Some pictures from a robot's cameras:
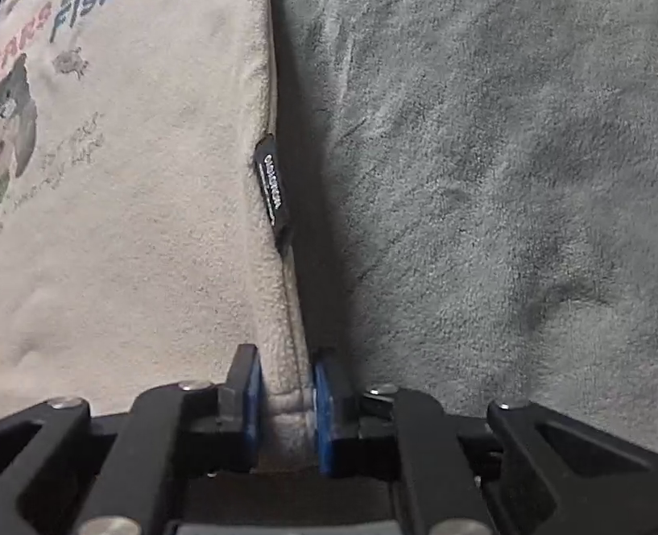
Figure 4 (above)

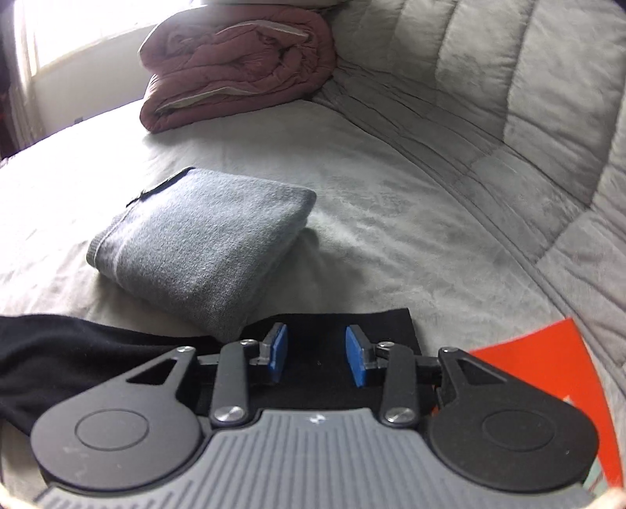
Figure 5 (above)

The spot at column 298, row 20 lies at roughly 0.527 m from the camera.
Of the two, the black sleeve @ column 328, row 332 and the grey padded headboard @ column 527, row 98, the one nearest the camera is the black sleeve.
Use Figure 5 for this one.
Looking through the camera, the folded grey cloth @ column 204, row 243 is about 0.181 m away.
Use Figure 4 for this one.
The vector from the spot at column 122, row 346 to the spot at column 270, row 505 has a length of 0.087 m.
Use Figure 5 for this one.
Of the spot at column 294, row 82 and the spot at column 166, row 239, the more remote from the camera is the spot at column 294, row 82.
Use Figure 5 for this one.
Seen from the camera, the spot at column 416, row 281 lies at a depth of 0.206 m.
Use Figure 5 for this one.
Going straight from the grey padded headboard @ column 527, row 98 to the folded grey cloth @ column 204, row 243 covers 0.359 m.
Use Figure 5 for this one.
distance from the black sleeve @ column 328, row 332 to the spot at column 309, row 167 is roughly 0.210 m
